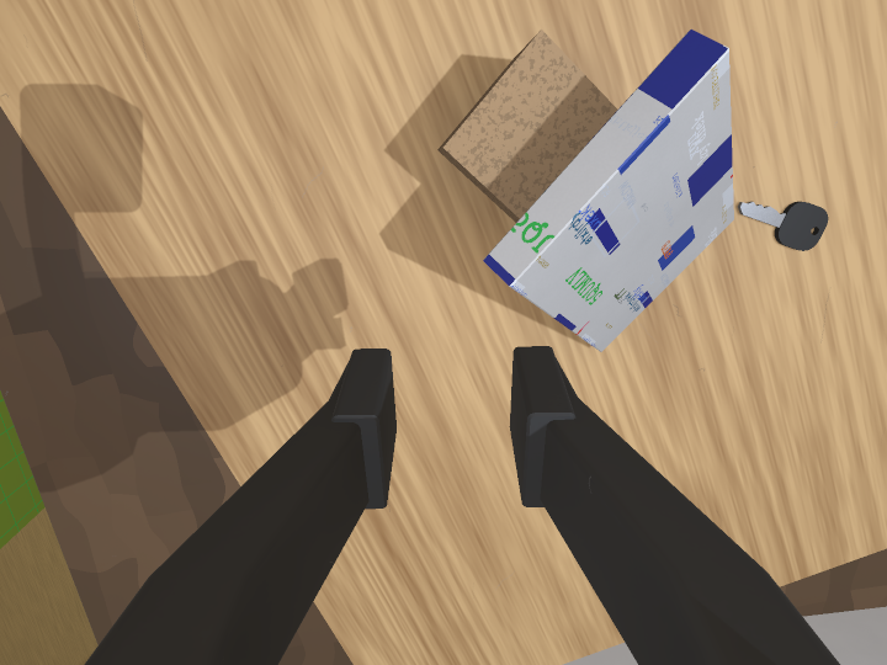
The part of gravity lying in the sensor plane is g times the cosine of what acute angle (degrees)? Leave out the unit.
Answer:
72
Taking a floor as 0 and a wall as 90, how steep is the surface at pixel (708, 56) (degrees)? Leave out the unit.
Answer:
42
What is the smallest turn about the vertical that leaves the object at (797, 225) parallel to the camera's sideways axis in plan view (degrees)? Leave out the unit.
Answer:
18
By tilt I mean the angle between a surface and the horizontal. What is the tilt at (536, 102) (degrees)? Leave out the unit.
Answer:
0
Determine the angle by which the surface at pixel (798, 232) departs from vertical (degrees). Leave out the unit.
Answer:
90
